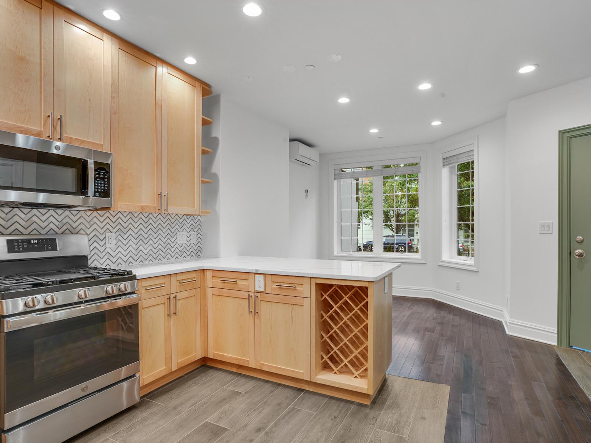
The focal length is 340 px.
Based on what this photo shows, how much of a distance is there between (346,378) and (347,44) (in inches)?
97.7

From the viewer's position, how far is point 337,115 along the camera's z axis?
4.32 m

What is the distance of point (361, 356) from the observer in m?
2.51

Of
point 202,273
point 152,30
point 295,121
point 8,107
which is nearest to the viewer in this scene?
point 8,107

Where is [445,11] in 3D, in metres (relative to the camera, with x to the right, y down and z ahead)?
(0.97, -1.36, 2.22)

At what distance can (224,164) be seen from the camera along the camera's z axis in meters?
3.66

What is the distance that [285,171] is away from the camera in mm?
4777

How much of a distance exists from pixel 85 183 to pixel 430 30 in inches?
102

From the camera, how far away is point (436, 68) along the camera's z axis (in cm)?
302

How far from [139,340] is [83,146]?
137 cm

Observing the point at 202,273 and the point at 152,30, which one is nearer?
the point at 152,30

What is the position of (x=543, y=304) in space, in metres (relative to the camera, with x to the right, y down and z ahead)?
(2.62, 0.88, 3.57)

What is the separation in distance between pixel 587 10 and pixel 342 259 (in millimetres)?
4906

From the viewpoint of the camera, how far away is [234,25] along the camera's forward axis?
7.95ft

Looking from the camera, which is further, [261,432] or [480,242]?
[480,242]

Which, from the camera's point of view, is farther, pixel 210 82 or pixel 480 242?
pixel 480 242

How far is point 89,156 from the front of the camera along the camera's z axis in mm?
2324

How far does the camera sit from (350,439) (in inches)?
77.5

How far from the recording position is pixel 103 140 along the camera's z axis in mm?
2455

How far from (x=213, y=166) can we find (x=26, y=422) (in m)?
2.50

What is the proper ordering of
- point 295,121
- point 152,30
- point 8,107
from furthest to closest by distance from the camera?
point 295,121
point 152,30
point 8,107

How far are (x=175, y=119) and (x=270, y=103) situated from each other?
4.03 feet

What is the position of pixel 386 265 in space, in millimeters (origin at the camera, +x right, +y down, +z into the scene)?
(741, 353, 2763)
